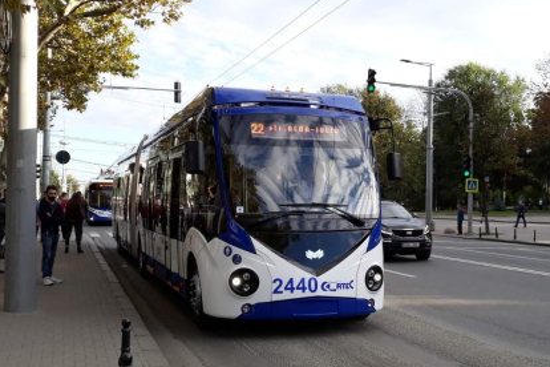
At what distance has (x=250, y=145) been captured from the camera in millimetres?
8930

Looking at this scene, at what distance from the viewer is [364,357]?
7660 millimetres

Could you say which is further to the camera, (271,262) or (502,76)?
(502,76)

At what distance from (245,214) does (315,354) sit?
6.04 ft

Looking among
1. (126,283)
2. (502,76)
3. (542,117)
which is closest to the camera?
(126,283)

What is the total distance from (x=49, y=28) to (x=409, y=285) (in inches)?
364

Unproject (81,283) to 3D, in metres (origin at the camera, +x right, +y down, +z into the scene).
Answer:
(-3.69, 1.93, 13.96)

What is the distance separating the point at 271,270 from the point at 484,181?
105 ft

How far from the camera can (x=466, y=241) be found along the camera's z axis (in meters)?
32.0

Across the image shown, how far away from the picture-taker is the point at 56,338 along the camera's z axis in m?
8.39

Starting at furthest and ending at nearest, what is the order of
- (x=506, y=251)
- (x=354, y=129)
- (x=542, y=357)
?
(x=506, y=251) > (x=354, y=129) > (x=542, y=357)

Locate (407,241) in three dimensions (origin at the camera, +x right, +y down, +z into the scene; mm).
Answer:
(3558, 1554, 19145)

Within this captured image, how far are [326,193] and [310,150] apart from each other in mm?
585

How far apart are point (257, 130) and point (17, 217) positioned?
3.74 m

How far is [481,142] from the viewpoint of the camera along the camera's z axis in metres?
37.6

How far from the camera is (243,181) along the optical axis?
873 cm

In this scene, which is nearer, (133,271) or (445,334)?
(445,334)

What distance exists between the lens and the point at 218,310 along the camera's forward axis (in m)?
8.44

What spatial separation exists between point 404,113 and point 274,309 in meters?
67.3

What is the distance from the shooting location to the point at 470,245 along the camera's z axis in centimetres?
2821

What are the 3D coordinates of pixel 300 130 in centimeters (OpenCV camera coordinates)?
(33, -66, 913)

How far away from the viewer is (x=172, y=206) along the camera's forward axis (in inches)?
451

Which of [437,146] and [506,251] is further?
[437,146]
